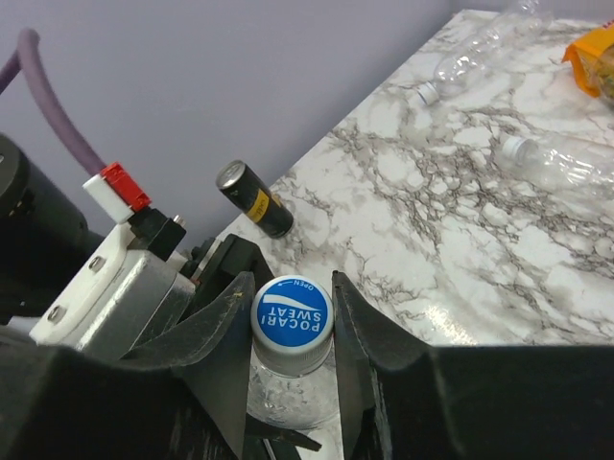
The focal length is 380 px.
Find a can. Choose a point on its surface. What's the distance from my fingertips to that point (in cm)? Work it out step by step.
Where the fingertips would meet: pixel (294, 281), depth: about 14.9 cm
Can: pixel (237, 181), depth: about 54.3 cm
Forward = object depth - fingertip depth = 54.3 - 14.9 = 39.4 cm
Right of the fingertips: about -9.8 cm
Down from the fingertips: about -9.2 cm
Straight-line distance = sqrt(forward^2 + right^2 + down^2) = sqrt(39.4^2 + (-9.8)^2 + (-9.2)^2) = 41.6 cm
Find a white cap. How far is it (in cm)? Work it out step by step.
Location: (293, 315)
Edges: (292, 275), (292, 376)
Size in the image = 376 - 275 = 101 px
Physical size: about 3.4 cm
Distance = focal length * physical size / size in the image = 380 * 3.4 / 101 = 12.8 cm
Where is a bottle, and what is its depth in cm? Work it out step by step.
Location: (467, 62)
Edges: (471, 36), (494, 66)
Size in the image = sqrt((494 - 471)^2 + (66 - 36)^2) = 38 px
Physical size: about 6.2 cm
Distance = focal length * physical size / size in the image = 380 * 6.2 / 38 = 62.0 cm
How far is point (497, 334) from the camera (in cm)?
39.0
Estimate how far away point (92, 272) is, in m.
0.131
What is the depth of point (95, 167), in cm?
13.2
